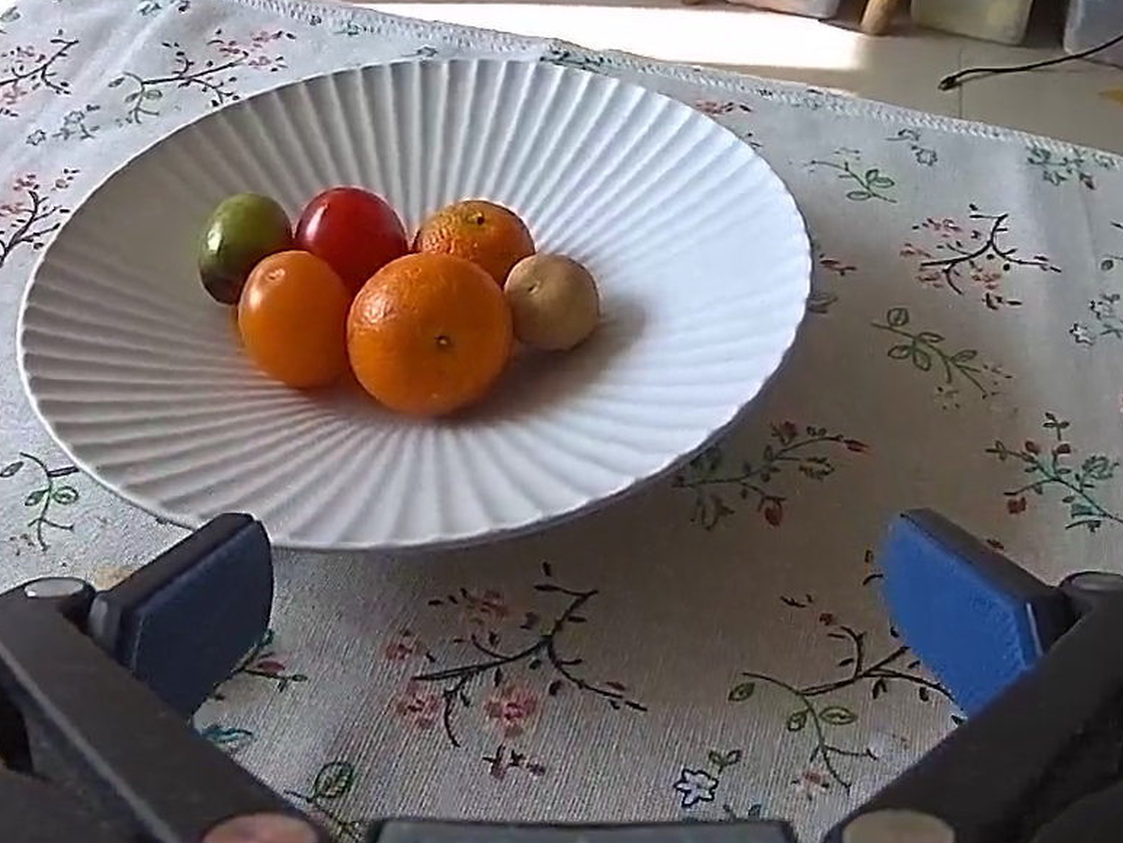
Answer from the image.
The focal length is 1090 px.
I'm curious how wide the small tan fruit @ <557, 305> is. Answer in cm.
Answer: 2.3 centimeters
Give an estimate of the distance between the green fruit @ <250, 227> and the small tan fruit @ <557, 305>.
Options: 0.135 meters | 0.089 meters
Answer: 0.089 meters
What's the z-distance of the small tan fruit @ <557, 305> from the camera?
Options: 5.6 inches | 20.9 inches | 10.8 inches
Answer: 10.8 inches
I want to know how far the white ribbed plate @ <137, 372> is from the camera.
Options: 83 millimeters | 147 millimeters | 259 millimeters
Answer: 259 millimeters
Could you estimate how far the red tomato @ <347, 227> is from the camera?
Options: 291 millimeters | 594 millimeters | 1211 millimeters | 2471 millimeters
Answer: 291 millimeters
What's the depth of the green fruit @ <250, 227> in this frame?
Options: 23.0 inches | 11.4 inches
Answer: 11.4 inches
